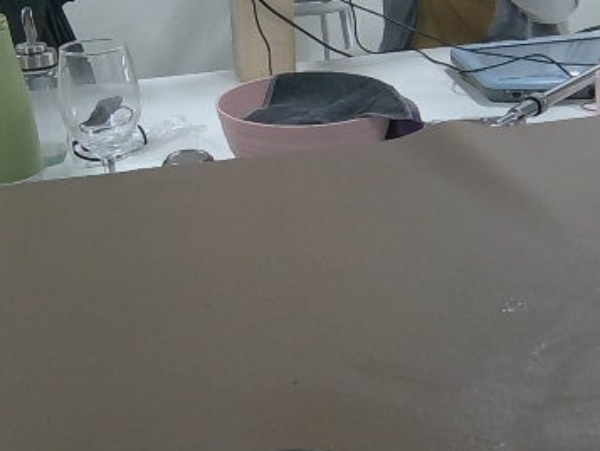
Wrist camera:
the spot at pixel x=271, y=58 distance from viewpoint (inches):
49
the spot at pixel x=106, y=423 depth from viewpoint (inches):
15
distance camera to the spot at pixel x=150, y=350 (inches):
17
camera-to-spot at pixel x=439, y=106 distance (inches):
44
